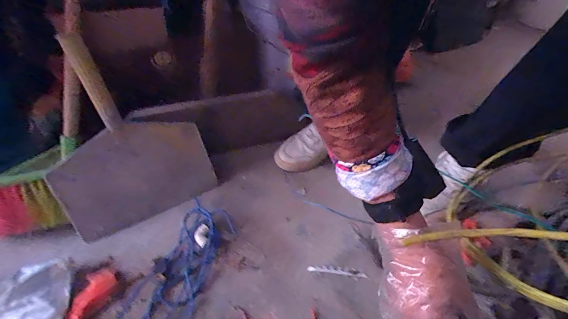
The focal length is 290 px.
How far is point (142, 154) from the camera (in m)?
0.476
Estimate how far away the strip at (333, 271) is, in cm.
49.4
